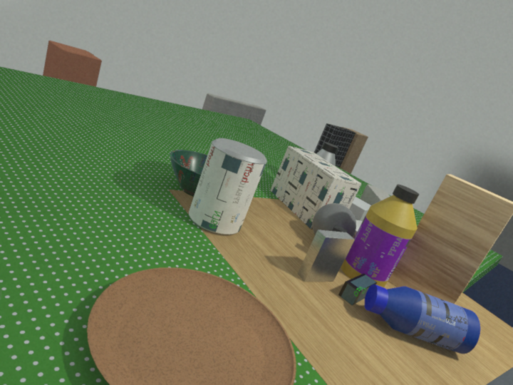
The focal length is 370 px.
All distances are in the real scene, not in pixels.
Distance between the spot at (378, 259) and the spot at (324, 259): 8.3cm
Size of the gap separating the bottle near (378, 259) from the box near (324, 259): 3.7cm
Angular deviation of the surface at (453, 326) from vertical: 28°
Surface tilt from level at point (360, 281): 0°
